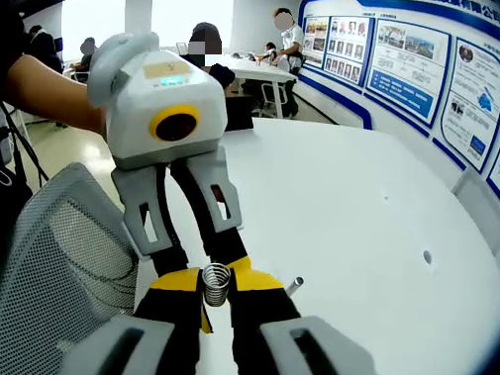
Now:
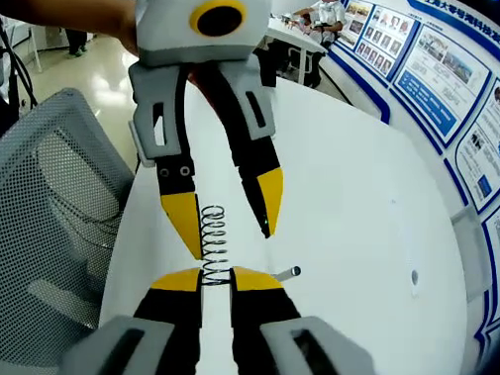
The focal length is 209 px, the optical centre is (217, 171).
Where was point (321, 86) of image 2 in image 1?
[300, 112]
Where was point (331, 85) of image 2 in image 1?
[309, 108]
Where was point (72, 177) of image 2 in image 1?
[87, 240]
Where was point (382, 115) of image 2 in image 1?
[364, 121]
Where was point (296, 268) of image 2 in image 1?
[299, 279]
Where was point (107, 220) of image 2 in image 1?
[123, 277]
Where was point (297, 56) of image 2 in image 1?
[270, 90]
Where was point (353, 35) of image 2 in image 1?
[318, 53]
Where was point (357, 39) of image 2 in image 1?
[323, 55]
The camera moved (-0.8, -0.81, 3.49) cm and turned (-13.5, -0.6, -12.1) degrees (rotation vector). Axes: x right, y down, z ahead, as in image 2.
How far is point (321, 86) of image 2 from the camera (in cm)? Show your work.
Same point in image 1: (300, 112)
Lens distortion: too large to triangulate
Depth ~ 308.5 cm
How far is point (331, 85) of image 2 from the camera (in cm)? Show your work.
Same point in image 1: (309, 108)
Lens distortion: too large to triangulate
Depth ~ 331.4 cm
